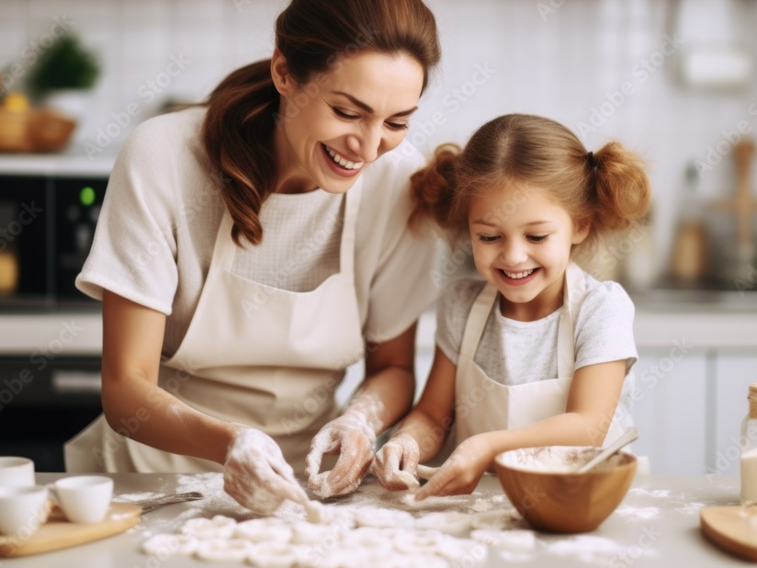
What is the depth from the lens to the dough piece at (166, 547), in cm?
102.1
